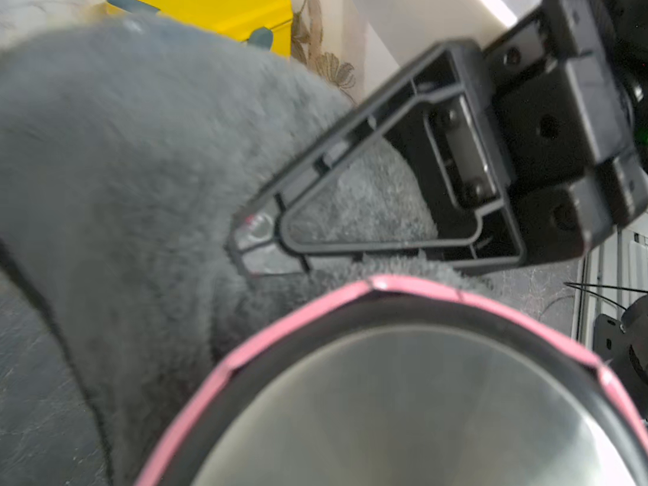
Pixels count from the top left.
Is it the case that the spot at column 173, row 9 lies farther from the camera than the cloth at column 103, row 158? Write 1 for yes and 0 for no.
1
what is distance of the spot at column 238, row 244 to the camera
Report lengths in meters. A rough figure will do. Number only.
0.09
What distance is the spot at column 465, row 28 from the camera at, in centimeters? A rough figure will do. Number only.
12
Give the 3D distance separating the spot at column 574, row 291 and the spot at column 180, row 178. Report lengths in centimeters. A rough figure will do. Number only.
56
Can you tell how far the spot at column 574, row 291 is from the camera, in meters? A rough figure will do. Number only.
0.50
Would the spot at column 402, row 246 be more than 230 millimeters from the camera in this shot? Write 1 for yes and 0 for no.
0
